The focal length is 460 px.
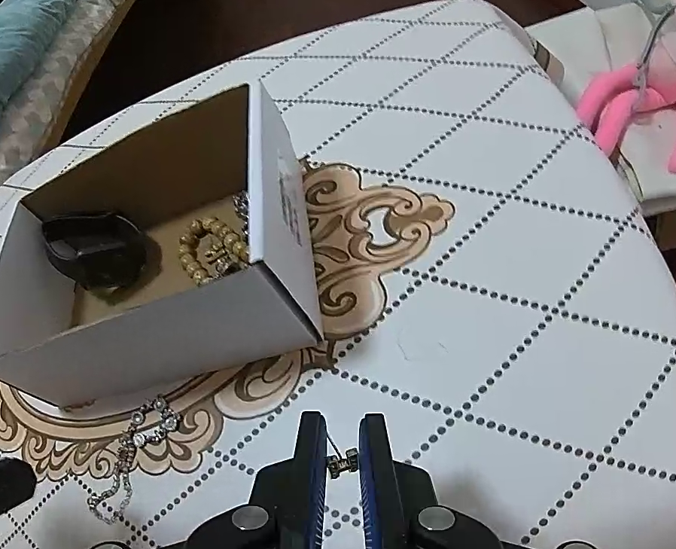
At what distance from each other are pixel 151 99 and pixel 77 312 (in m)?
0.227

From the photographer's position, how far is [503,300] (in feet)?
0.655

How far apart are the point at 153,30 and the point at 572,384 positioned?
6.786ft

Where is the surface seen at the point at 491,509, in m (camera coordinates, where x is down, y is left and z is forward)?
(0.090, -0.059, 0.156)

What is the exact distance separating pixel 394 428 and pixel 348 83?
0.240m

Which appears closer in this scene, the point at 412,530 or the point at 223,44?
the point at 412,530

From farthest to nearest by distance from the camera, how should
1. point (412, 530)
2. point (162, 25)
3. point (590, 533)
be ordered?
point (162, 25), point (590, 533), point (412, 530)

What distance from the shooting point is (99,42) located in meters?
0.825

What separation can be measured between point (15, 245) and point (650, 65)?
30.53 inches

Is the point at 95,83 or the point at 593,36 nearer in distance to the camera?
the point at 593,36

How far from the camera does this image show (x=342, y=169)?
0.884ft

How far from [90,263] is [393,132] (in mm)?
196

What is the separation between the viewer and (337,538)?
0.166 m

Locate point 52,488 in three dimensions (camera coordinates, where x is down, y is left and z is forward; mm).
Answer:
(122, 169, 214)

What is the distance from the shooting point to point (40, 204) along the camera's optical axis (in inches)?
10.01

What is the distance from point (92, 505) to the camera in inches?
7.95

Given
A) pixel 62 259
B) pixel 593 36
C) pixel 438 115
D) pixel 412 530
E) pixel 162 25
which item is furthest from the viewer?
pixel 162 25

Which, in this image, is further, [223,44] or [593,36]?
[223,44]

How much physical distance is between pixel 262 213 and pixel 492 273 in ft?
0.359

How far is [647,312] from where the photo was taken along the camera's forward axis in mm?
174

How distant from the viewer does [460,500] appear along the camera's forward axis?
162 mm

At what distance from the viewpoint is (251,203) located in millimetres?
171

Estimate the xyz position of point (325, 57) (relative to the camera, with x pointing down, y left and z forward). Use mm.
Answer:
(-174, 10, 343)
